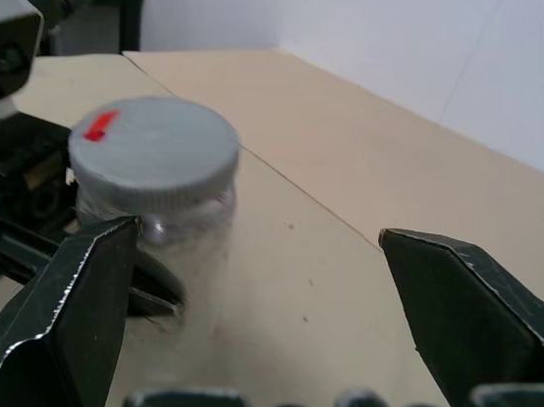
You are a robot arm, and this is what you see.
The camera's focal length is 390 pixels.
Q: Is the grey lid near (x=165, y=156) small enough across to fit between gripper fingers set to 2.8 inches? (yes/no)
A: Yes.
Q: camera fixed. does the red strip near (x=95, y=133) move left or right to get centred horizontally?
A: Right.
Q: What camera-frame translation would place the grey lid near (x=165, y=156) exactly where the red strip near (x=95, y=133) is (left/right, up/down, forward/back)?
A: 0.9 inches to the left, 0.3 inches up, 0.3 inches forward.
